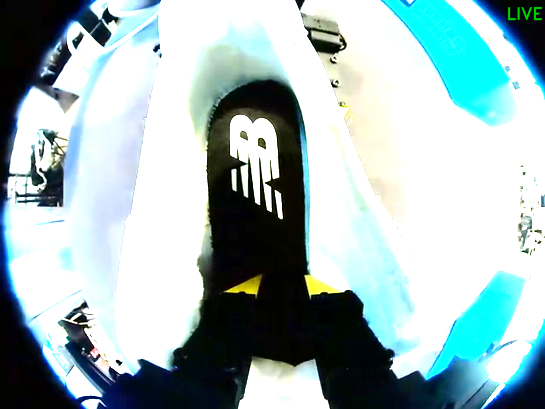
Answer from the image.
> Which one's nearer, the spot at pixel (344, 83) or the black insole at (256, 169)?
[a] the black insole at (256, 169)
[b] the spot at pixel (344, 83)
[a] the black insole at (256, 169)
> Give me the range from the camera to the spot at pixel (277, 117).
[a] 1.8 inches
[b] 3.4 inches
[b] 3.4 inches
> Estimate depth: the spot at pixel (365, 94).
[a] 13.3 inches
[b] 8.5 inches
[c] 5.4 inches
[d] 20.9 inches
[c] 5.4 inches
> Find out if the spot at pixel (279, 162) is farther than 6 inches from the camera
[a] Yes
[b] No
[b] No
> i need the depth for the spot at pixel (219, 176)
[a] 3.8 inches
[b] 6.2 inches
[a] 3.8 inches
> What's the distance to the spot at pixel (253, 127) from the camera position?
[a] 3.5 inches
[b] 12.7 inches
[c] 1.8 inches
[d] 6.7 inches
[a] 3.5 inches
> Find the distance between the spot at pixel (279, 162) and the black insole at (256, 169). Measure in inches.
0.5 inches.
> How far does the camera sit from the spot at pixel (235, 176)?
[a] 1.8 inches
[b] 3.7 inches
[b] 3.7 inches
